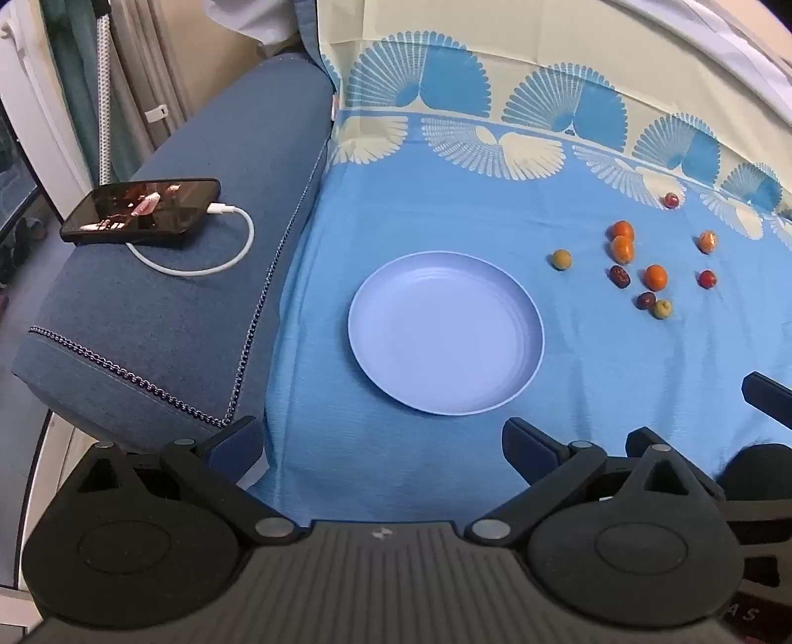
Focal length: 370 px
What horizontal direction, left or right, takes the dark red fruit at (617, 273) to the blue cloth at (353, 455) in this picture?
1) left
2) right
1)
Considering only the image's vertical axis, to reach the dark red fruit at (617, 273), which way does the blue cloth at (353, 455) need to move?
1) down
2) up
2)
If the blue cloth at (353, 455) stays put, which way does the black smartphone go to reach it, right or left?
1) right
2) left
1)
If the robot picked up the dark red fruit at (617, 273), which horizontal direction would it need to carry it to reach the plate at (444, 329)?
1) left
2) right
1)
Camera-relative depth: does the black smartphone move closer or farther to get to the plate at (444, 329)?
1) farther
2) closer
1)
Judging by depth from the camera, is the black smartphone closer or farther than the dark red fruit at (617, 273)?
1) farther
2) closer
2)
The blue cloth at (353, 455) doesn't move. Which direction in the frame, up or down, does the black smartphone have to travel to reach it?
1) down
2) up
1)
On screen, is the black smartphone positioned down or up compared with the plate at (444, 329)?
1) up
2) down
1)
